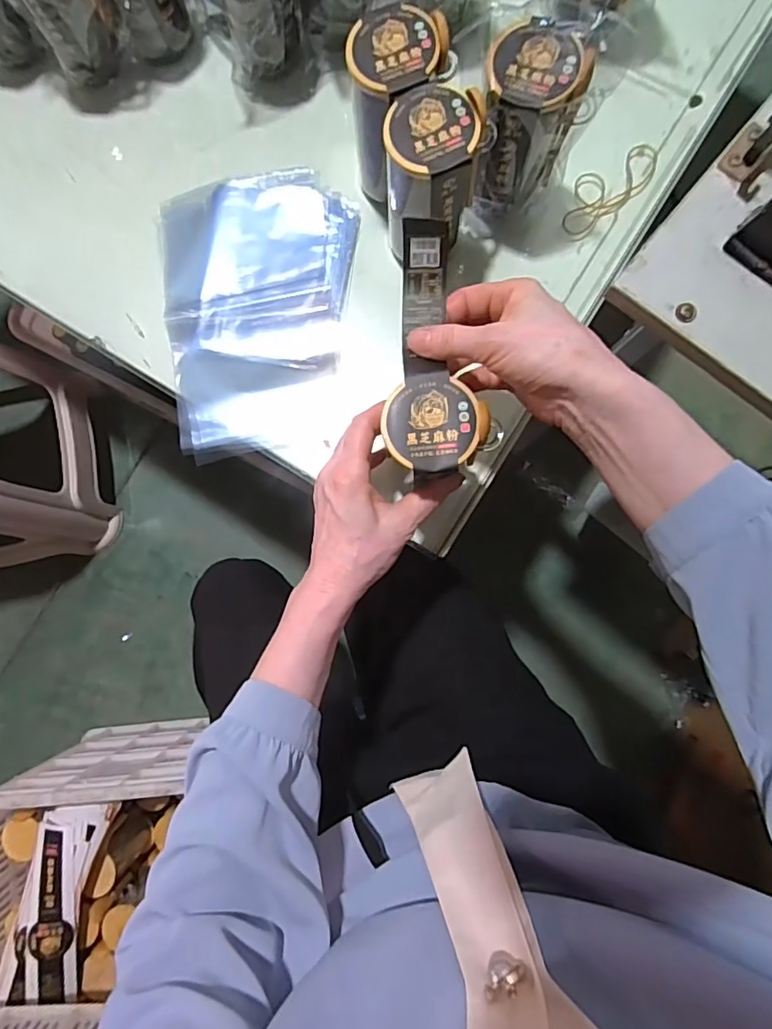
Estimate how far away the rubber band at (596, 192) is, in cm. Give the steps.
Edges: (561, 225), (657, 150)
True size ≈ 11.2 cm
Size in the image = √((657 - 561)² + (225 - 150)²) = 122 px
Focal length ≈ 540 px
Depth = focal length × true size / size in the image = 540 × 11.2 / 122 = 49.6 cm
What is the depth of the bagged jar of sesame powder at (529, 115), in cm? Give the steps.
Edges: (549, 21), (506, 212)
True size ≈ 15.9 cm
Size in the image = √((549 - 506)² + (212 - 21)²) = 196 px
Depth = focal length × true size / size in the image = 540 × 15.9 / 196 = 43.8 cm
